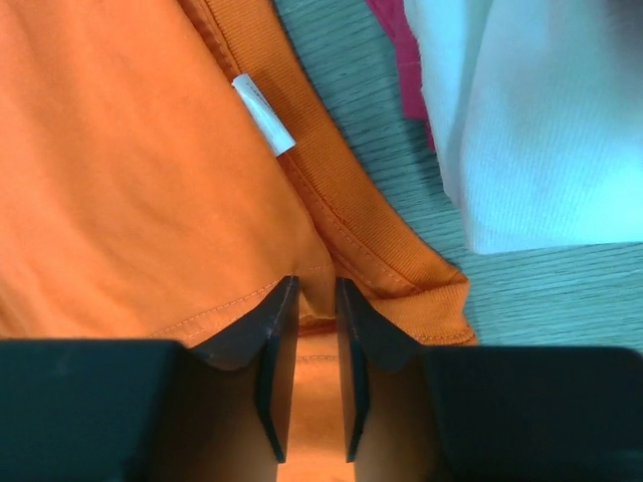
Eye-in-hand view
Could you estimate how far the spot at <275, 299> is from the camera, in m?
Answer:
approximately 0.117 m
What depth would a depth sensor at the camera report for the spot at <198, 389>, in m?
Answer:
approximately 0.039 m
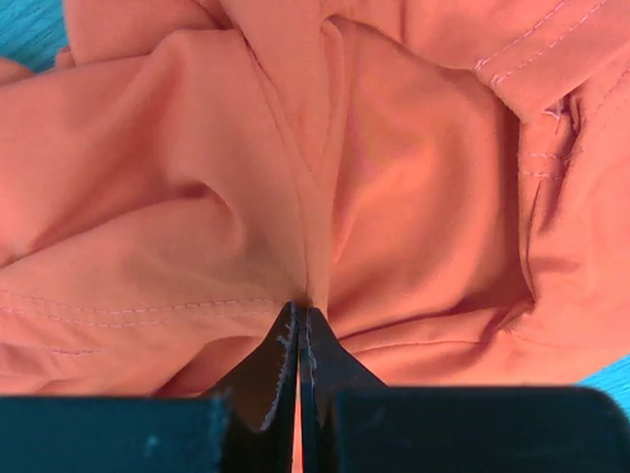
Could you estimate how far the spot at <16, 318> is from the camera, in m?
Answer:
approximately 0.146 m
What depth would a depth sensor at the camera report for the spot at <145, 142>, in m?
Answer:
approximately 0.131 m
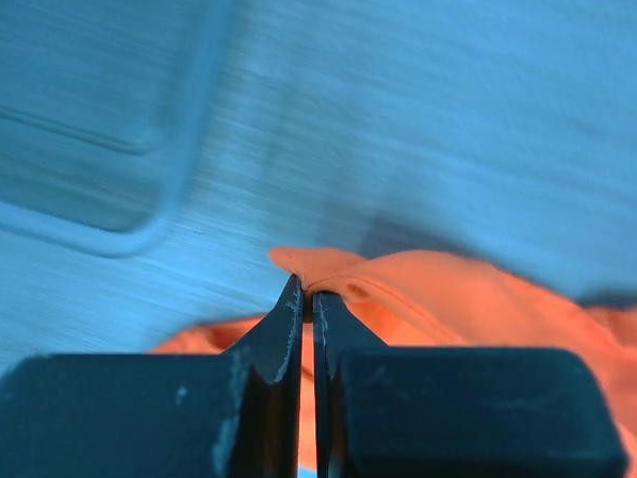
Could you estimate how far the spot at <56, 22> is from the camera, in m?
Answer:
approximately 0.327 m
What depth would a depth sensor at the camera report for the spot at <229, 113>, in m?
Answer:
approximately 0.324 m
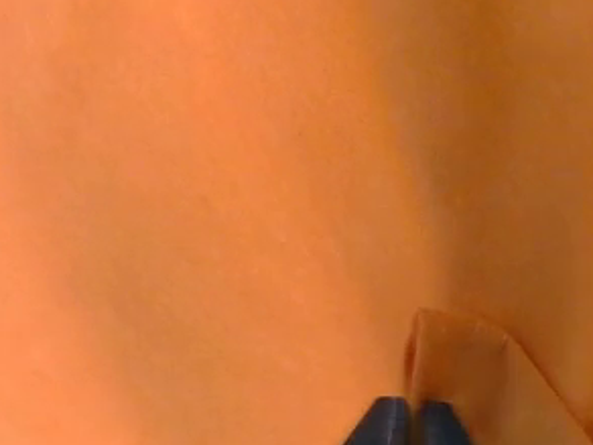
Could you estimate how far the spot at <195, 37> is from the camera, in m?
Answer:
approximately 0.162 m
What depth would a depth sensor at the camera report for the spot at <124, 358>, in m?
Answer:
approximately 0.193 m
